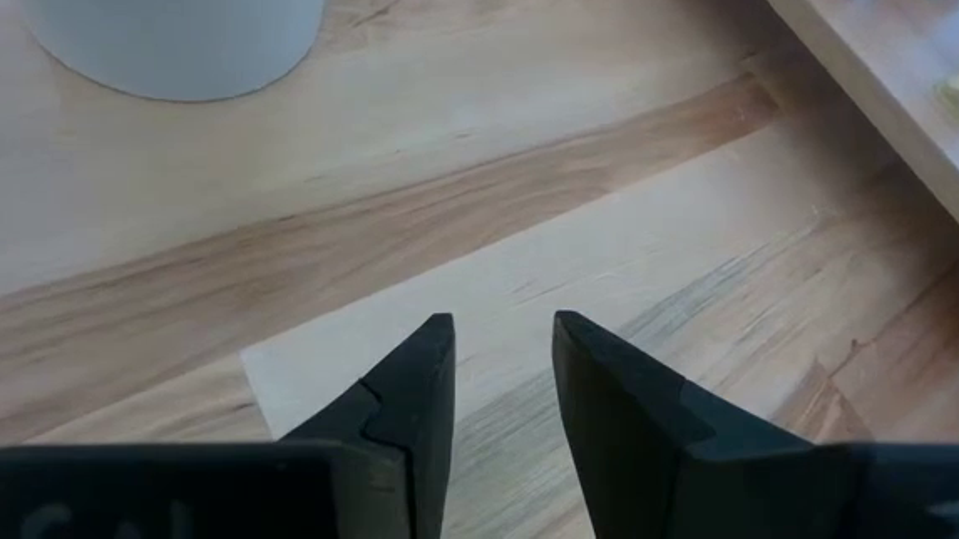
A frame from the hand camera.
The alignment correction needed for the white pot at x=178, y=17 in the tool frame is 7.9 centimetres to the left and 6.2 centimetres up.
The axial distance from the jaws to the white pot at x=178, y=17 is 4.8 centimetres.
